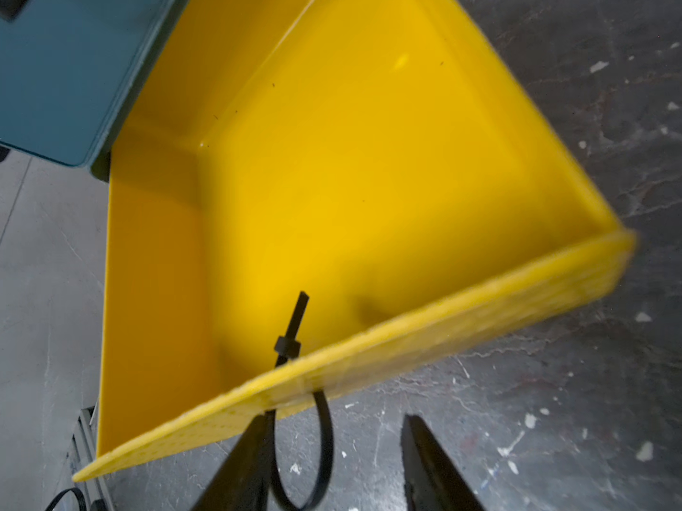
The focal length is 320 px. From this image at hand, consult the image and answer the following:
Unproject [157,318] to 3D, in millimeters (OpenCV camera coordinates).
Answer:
(-98, 31, 173)

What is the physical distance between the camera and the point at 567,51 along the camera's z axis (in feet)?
0.544

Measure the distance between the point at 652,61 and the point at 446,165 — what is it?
0.109 metres

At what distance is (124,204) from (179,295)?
5.8 centimetres

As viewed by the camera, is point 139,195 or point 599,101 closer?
point 599,101

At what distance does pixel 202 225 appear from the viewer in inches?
8.60

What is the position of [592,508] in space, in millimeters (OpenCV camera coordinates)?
(96, 90, 125)

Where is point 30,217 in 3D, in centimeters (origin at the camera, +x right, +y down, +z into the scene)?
(-49.4, -5.8, 51.0)

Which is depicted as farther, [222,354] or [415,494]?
[222,354]

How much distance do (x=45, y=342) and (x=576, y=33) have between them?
76.2cm

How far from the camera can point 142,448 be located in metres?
0.113

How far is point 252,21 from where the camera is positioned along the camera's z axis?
0.605 ft

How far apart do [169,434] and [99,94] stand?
5.78 inches

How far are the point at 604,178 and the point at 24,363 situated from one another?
0.762 metres

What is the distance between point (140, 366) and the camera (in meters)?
0.159

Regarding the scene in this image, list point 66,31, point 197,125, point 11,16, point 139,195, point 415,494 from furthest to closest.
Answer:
point 197,125
point 139,195
point 66,31
point 11,16
point 415,494

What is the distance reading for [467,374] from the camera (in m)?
0.165

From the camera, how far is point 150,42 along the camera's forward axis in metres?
0.140

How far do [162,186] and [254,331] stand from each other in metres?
0.111

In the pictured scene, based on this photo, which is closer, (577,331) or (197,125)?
(577,331)

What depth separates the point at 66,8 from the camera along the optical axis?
12.4cm

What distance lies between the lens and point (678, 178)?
128mm

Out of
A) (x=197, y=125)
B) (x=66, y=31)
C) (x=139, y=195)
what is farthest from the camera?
(x=197, y=125)
